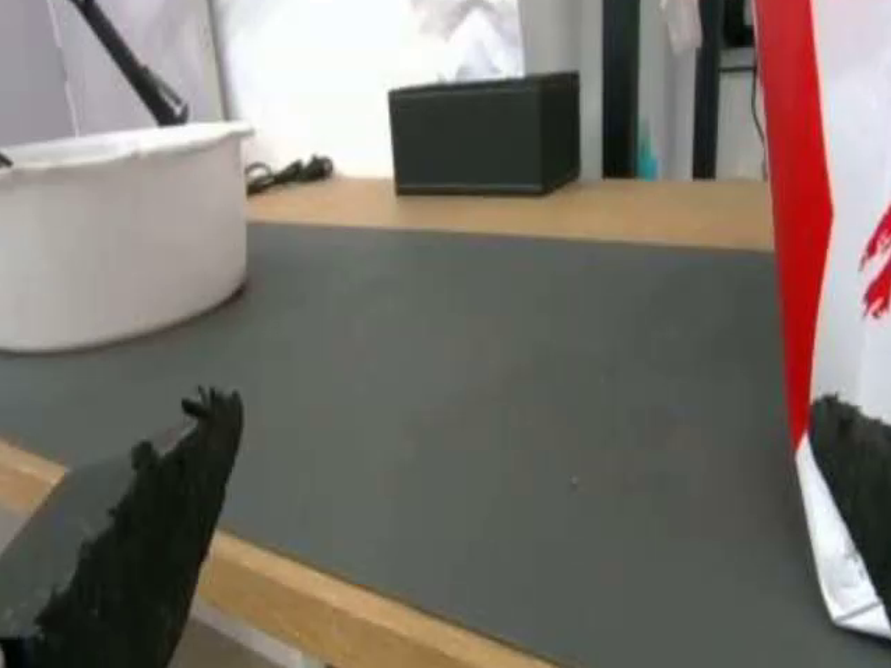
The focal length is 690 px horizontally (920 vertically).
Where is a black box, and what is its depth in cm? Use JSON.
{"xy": [468, 134], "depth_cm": 79.1}
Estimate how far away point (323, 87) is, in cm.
103.6
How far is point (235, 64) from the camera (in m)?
1.12
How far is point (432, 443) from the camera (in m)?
0.33
